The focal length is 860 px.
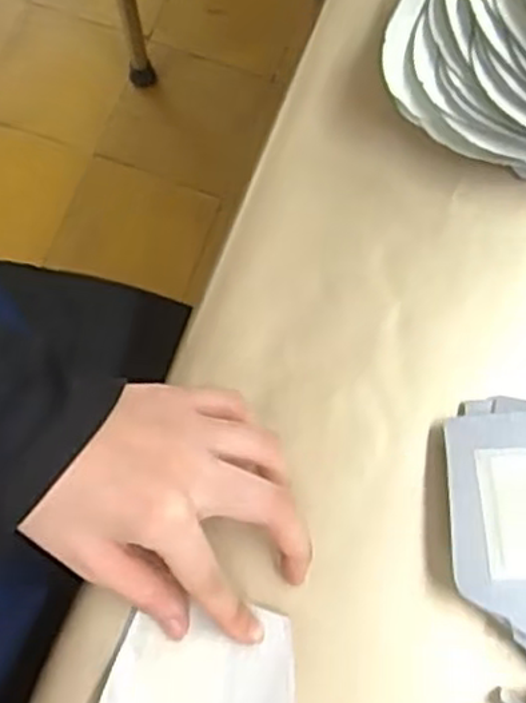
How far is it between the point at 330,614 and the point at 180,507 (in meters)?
0.099

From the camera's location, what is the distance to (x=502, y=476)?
381mm

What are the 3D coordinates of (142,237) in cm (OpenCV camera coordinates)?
(-16.0, -15.5, 115.9)

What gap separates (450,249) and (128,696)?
0.833 ft

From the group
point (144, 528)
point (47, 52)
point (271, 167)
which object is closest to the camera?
point (144, 528)

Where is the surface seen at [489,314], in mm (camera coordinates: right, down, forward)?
(112, -19, 421)

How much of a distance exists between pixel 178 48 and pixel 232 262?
2.870 feet

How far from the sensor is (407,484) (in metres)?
0.402

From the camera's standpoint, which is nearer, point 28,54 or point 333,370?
point 333,370

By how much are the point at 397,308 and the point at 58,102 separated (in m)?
0.928

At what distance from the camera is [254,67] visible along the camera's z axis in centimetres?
119.5

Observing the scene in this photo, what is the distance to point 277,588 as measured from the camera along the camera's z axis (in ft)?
1.315

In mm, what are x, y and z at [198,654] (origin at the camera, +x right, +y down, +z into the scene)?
(-28, 131, 394)

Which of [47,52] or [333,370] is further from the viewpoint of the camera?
[47,52]

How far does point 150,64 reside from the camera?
3.941ft

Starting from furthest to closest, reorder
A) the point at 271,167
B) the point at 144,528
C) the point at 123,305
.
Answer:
1. the point at 123,305
2. the point at 271,167
3. the point at 144,528

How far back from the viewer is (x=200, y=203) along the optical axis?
3.804 feet

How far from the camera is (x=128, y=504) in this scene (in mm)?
346

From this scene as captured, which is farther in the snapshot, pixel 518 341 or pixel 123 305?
pixel 123 305

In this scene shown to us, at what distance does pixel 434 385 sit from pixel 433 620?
0.105 metres

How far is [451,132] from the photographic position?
1.351 feet

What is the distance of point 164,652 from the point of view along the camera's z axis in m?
0.395

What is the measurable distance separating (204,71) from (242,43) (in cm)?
6.7
